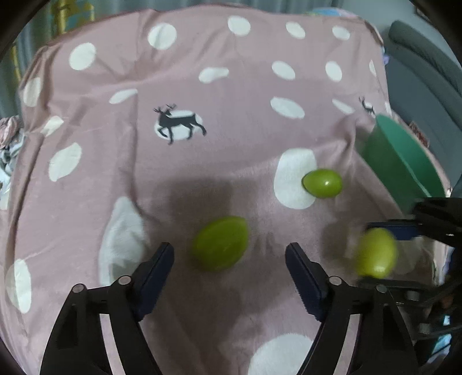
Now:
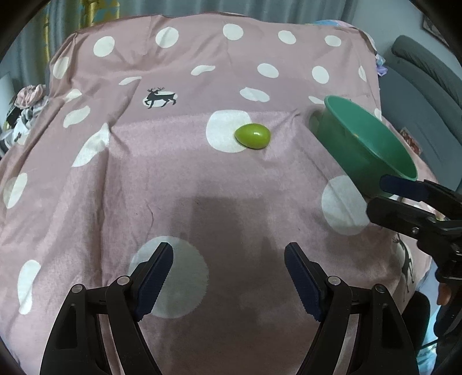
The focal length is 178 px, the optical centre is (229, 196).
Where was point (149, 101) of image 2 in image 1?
[164, 129]
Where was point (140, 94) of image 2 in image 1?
[147, 117]
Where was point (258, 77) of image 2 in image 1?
[278, 81]
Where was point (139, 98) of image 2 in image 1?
[148, 125]
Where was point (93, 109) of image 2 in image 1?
[85, 147]
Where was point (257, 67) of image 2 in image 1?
[272, 68]
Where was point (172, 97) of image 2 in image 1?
[194, 120]
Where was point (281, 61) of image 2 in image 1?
[295, 59]
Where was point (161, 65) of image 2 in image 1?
[159, 71]
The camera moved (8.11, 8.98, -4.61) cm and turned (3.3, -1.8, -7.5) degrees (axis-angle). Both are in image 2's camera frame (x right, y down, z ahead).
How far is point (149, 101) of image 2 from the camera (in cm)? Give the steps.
Match in image 1: (164, 129)
Lens distortion: too large to triangulate
Estimated depth ≈ 27.3 cm
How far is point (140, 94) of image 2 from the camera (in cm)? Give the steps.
Match in image 1: (147, 117)
Lens distortion: too large to triangulate
Estimated depth ≈ 28.8 cm
